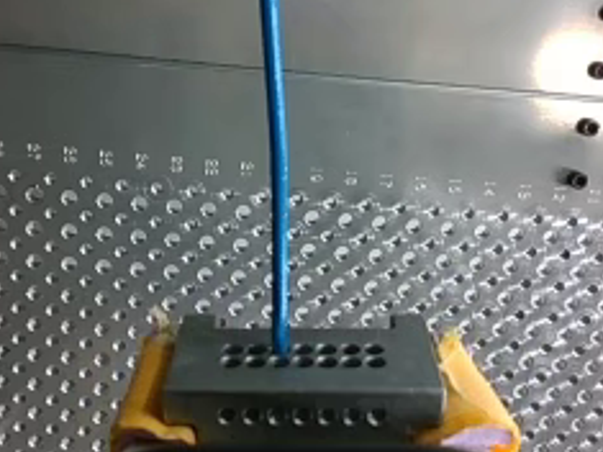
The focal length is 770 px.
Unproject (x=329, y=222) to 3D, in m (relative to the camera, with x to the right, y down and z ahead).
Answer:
(0.016, -0.002, 0.449)

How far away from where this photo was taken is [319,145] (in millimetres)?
436

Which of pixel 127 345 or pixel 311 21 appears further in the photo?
pixel 127 345

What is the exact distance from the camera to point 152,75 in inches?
16.69

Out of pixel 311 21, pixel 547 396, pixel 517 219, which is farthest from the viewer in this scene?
pixel 547 396

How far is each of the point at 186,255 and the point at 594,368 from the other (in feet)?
0.855

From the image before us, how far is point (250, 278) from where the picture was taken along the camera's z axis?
1.501 ft

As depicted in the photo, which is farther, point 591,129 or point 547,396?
point 547,396

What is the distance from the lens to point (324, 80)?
42.7 cm

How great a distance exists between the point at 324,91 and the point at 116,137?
119mm

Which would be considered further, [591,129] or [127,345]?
[127,345]

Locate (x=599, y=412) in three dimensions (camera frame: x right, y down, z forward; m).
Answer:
(0.188, 0.118, 0.489)

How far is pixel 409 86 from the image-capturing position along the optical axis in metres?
0.428

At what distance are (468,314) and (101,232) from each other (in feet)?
0.734

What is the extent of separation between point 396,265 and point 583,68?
0.489 ft

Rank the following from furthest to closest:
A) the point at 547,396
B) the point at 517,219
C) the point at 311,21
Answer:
the point at 547,396 → the point at 517,219 → the point at 311,21

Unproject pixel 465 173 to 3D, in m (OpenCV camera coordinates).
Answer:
(0.093, -0.030, 0.442)

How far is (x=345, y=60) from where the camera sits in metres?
0.424

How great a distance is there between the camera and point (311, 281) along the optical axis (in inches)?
18.05

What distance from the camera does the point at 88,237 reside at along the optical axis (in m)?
0.448

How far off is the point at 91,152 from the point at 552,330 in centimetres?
29.2

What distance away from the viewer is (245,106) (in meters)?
0.429

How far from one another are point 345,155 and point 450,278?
0.098 metres
